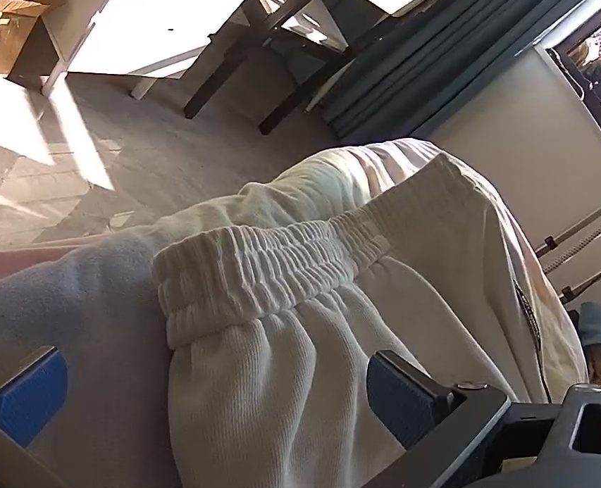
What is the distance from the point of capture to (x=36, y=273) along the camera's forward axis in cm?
20.3

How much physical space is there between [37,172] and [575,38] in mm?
1823

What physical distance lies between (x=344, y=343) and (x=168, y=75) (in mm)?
1158

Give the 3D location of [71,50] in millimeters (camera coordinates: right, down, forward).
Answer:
(-467, -407, 972)

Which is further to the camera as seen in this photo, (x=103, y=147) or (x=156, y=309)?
(x=103, y=147)

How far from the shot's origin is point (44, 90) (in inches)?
41.45

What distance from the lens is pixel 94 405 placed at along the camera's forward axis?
175 millimetres

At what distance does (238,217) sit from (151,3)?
85.5 centimetres

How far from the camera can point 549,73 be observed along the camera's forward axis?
5.353 feet

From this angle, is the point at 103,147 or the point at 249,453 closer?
the point at 249,453

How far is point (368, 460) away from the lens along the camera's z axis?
234 millimetres

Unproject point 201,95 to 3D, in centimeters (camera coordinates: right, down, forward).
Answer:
(-26.3, -40.4, 137.6)

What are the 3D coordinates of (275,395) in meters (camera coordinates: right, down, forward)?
(-0.008, 0.057, 0.192)

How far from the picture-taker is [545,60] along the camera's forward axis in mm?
1627

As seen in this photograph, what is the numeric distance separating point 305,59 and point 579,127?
1052 mm

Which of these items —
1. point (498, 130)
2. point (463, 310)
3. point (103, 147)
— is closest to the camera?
point (463, 310)

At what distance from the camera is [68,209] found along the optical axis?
0.976 meters

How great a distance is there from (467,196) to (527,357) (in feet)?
0.451

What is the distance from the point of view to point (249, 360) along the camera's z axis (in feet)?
0.626

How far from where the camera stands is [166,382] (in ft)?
0.646

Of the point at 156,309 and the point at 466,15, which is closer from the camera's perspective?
the point at 156,309

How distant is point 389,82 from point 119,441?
1817mm

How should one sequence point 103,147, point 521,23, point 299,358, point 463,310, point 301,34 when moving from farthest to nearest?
1. point 521,23
2. point 301,34
3. point 103,147
4. point 463,310
5. point 299,358
